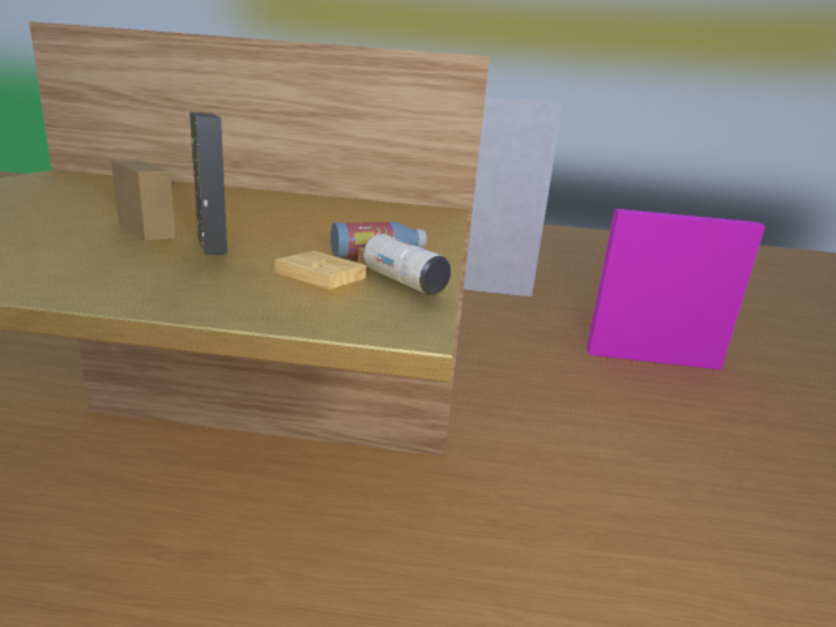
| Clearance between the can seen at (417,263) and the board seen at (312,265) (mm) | 13 |
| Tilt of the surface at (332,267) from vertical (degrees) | 89 |
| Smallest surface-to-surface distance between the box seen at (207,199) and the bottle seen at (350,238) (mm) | 154 |
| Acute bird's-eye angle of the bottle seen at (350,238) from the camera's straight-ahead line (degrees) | 66 |
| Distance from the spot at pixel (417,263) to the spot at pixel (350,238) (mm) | 168 |
